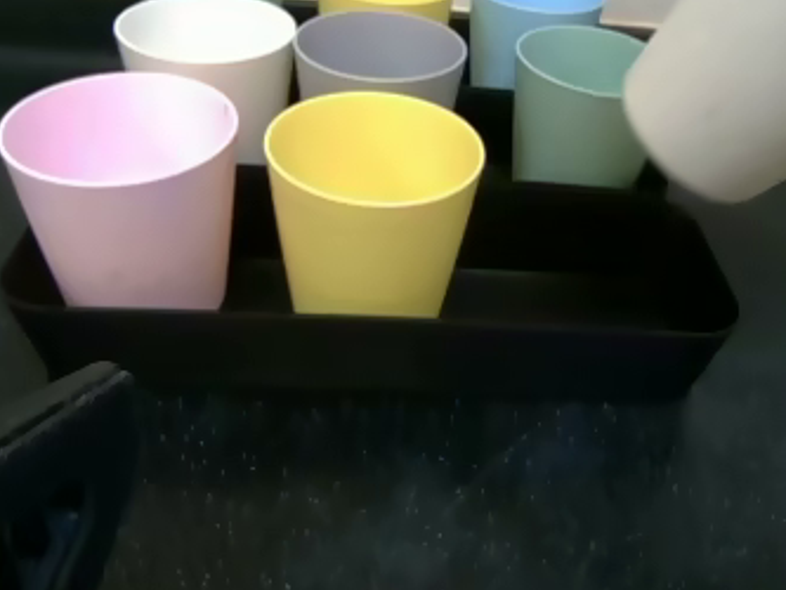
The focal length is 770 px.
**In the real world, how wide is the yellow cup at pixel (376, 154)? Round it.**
About 6 cm.

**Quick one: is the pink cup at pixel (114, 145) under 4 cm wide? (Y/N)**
N.

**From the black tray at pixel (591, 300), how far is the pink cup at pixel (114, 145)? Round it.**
About 21 cm.

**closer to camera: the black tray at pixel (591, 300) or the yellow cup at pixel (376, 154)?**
The yellow cup.

